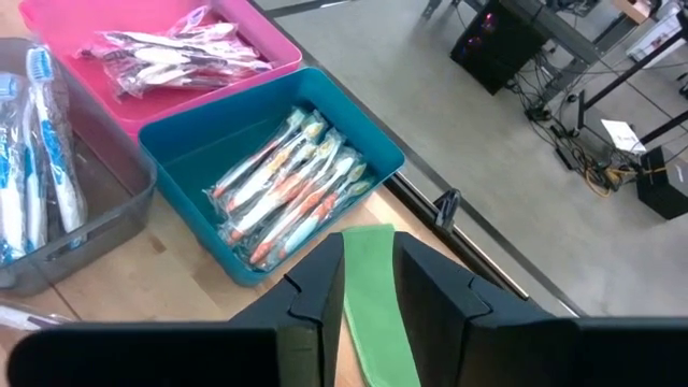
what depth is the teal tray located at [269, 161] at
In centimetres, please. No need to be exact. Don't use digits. forty-one centimetres
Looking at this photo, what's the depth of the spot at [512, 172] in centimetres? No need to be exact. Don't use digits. two hundred seventeen centimetres
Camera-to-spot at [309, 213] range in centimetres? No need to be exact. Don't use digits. forty centimetres
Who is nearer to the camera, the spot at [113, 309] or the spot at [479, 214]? the spot at [113, 309]
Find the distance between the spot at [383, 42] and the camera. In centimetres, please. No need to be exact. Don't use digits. two hundred forty centimetres
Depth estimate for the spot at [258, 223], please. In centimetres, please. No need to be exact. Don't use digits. thirty-six centimetres
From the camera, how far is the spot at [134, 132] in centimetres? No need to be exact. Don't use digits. thirty-three centimetres
